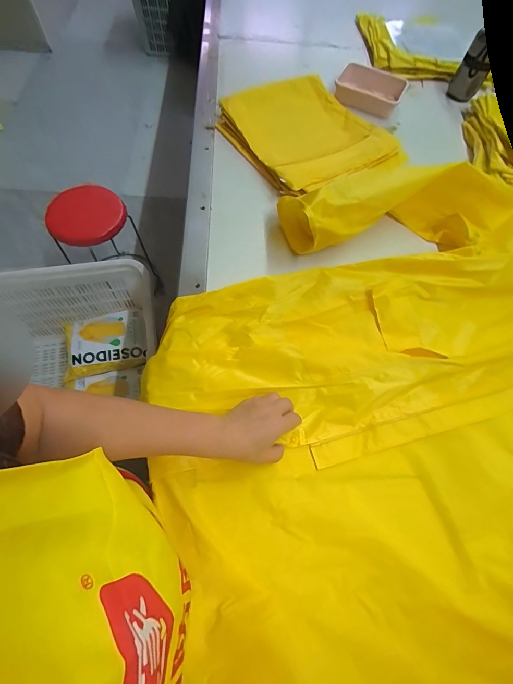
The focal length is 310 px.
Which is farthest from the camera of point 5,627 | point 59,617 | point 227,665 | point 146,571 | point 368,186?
point 368,186

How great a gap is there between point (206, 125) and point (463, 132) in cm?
68.0

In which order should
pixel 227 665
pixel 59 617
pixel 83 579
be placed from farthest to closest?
pixel 227 665, pixel 83 579, pixel 59 617

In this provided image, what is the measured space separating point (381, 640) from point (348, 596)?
0.052 meters

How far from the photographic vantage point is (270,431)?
0.406m

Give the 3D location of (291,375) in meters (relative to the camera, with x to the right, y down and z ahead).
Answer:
(0.055, 0.051, 0.487)

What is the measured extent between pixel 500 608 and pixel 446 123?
1056 millimetres

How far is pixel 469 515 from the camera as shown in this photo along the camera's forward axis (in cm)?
43.5

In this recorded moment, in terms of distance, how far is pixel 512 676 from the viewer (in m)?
0.365

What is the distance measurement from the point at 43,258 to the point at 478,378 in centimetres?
188.5

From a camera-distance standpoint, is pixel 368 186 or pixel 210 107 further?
pixel 210 107

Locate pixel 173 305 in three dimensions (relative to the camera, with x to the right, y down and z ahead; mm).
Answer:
(-147, -65, 555)

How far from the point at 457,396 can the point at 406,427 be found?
0.102 m

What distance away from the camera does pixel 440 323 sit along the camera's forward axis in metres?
0.548

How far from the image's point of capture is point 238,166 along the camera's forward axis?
711mm

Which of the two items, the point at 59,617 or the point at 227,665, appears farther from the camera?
the point at 227,665

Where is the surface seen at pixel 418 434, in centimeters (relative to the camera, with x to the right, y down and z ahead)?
(24.4, 13.9, 47.1)

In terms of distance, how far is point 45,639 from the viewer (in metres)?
0.152

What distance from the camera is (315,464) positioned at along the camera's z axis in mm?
453

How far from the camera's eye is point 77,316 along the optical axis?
123.2 cm

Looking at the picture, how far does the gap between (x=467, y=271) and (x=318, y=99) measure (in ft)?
1.899

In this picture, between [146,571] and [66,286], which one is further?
[66,286]

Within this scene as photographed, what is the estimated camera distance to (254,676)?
0.324m
